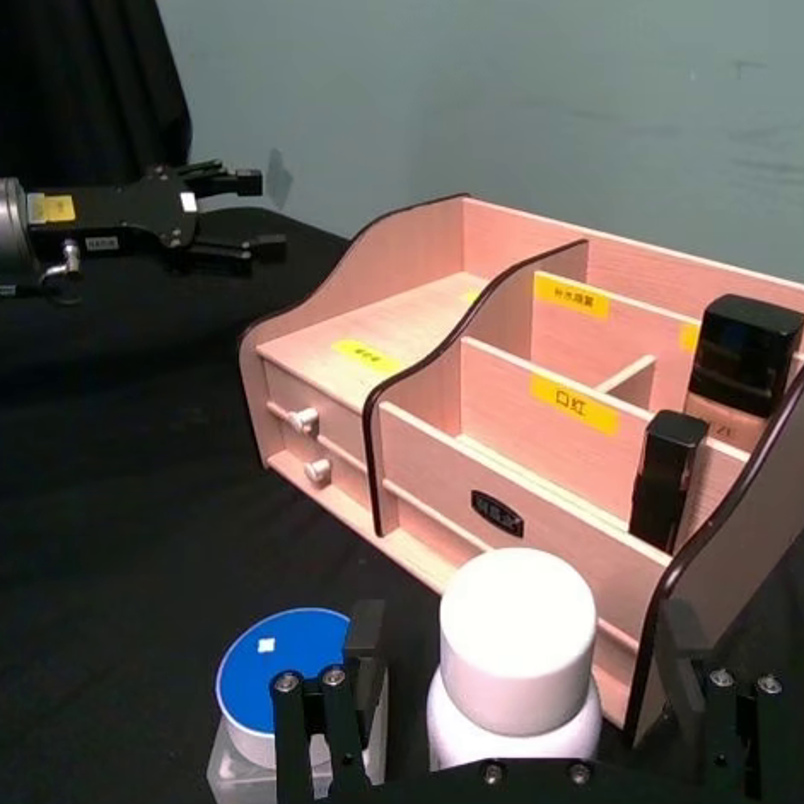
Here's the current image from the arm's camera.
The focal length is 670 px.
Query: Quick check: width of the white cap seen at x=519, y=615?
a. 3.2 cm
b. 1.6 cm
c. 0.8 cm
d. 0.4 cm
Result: a
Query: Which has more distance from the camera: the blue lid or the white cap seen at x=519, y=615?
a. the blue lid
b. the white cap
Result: a
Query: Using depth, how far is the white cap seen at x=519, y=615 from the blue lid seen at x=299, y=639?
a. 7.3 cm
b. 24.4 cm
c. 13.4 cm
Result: c
